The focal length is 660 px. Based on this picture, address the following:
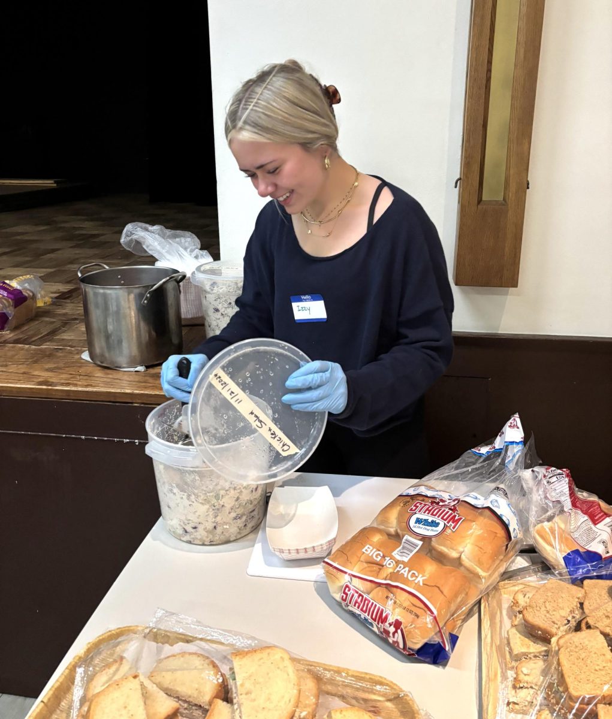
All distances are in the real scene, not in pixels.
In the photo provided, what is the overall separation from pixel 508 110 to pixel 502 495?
1067mm

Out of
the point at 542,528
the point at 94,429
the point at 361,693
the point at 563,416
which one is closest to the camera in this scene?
the point at 361,693

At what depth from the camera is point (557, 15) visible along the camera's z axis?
1.60 m

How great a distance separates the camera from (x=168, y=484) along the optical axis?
102 centimetres

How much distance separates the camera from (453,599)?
81cm

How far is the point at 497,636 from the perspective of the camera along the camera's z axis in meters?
0.82

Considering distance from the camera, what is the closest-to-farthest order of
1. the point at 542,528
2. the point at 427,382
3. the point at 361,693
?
the point at 361,693 < the point at 542,528 < the point at 427,382

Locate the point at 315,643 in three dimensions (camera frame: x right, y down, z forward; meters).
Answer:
(0.01, 0.36, 0.84)

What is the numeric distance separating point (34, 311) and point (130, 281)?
50 cm

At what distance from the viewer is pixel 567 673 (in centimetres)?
72

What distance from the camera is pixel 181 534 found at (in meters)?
1.04

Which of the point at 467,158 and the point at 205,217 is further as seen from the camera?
the point at 205,217

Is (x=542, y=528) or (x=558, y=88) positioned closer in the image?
(x=542, y=528)

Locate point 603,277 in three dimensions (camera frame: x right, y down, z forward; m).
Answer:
(0.82, -0.23, 1.80)

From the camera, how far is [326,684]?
731 mm

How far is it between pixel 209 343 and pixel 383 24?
964 millimetres

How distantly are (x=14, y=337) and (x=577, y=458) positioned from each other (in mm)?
1682

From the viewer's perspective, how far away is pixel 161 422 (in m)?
1.11

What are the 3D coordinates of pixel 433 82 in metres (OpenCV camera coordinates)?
(0.33, -0.71, 1.69)

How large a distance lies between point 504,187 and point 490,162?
7 centimetres

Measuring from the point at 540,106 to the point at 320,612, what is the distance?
1388 millimetres

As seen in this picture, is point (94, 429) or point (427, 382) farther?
point (94, 429)

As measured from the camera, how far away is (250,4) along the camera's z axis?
5.59 feet
